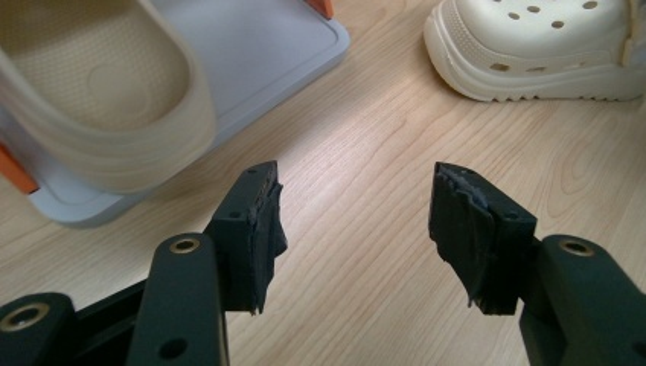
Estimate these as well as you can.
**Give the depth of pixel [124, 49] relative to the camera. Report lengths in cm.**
Maybe 18.1 centimeters.

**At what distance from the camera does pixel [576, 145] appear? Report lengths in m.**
0.290 meters.

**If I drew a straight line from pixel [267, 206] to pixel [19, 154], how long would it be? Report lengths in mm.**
roughly 179 millimeters

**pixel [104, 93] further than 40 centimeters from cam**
no

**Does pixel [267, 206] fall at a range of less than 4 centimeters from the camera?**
no

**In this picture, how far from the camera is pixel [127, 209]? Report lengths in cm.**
Looks like 18.8 centimeters.

